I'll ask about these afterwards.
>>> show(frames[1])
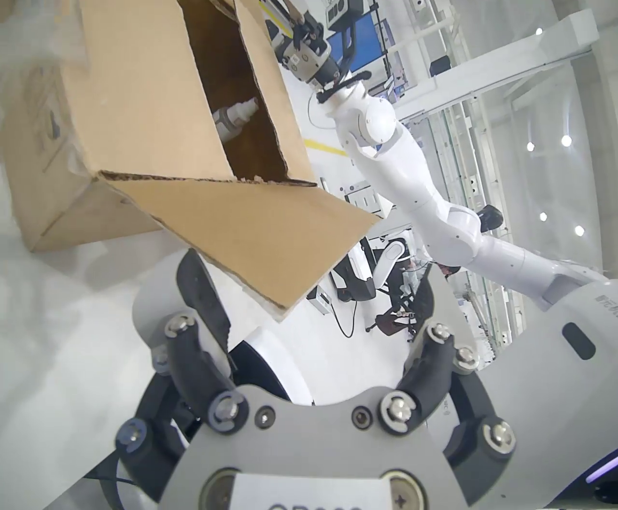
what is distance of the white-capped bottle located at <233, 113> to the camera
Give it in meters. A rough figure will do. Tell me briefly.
It's roughly 0.30 metres from the lens.
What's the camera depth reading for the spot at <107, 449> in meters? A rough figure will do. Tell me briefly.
Somewhere near 0.19 metres.
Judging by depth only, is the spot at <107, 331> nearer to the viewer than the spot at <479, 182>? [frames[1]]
Yes.
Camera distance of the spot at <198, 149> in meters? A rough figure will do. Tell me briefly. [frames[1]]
The depth is 0.18 metres.
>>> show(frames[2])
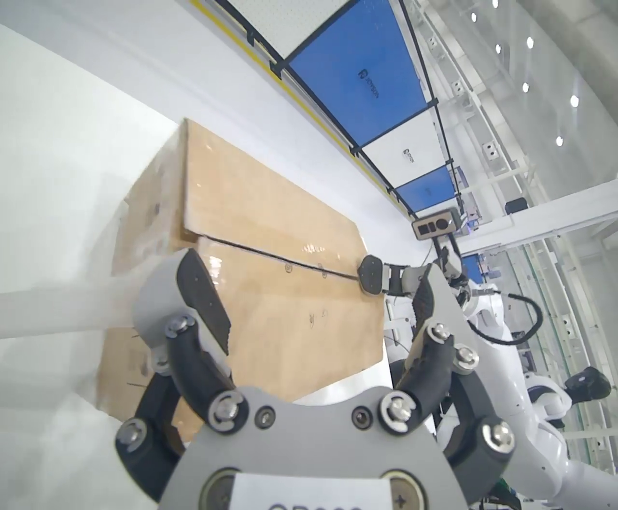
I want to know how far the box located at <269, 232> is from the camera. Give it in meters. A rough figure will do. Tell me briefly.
The depth is 0.23 metres.
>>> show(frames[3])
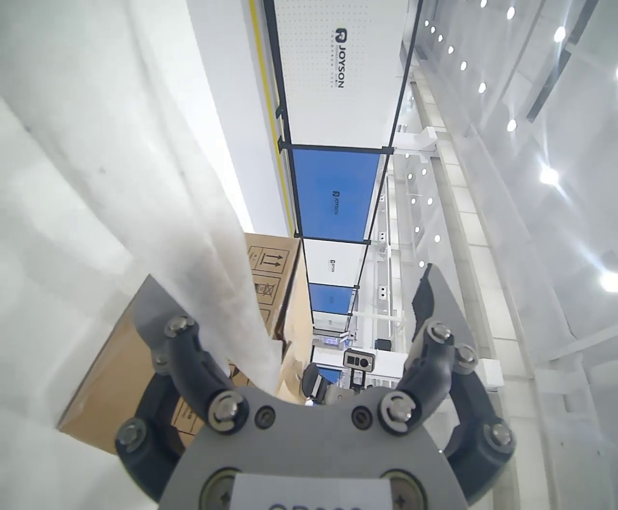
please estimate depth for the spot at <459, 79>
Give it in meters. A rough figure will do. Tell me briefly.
5.53 metres from the camera.
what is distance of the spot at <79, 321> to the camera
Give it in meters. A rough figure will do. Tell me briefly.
That's 0.19 metres.
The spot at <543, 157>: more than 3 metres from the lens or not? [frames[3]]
Yes.
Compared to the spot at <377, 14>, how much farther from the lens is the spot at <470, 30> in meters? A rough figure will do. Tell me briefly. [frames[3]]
3.46 metres more distance.
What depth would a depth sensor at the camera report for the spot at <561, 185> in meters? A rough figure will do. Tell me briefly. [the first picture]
The camera is 4.27 metres from the spot at <561, 185>.
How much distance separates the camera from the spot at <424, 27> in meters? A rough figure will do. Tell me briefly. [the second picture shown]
4.30 metres or so.
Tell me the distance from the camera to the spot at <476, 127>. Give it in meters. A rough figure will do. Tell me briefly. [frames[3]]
5.34 metres, roughly.
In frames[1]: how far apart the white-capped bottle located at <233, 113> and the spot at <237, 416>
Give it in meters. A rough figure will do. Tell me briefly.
Roughly 0.34 metres.
